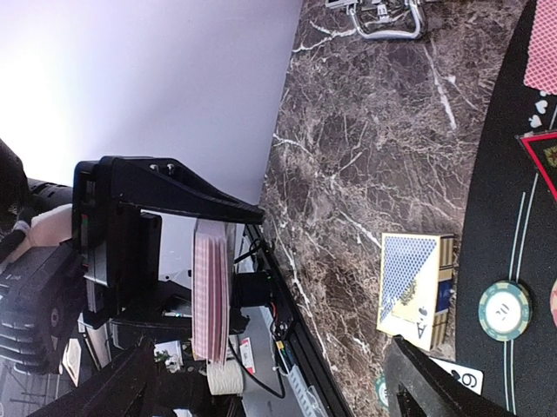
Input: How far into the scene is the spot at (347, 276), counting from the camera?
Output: 0.327 metres
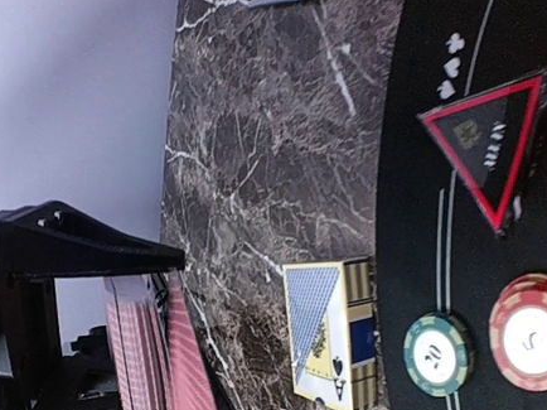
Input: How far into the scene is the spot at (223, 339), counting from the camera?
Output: 0.438 metres
